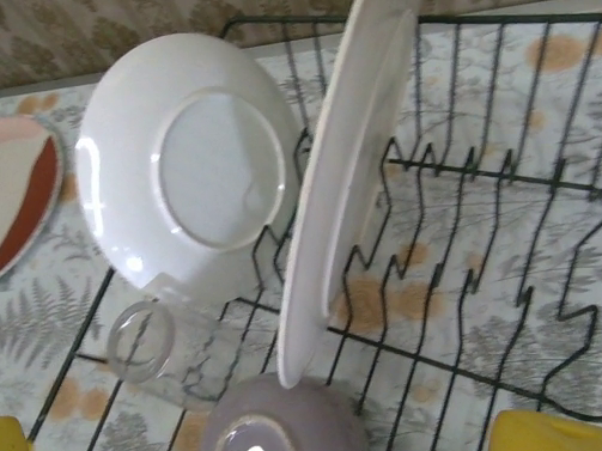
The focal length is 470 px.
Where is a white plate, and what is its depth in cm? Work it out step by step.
Pixel: (189, 135)
Endpoints: (184, 299), (189, 33)
Size in pixels = √((189 - 184)² + (299 - 33)²) = 266 px
Actual size ≈ 18.5 cm
Depth = focal length × actual size / size in pixels = 470 × 18.5 / 266 = 32.7 cm
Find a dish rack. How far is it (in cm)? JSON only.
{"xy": [438, 153], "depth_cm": 39.4}
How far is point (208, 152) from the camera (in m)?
0.327
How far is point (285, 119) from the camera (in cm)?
37.1
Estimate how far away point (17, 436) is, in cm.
9.1
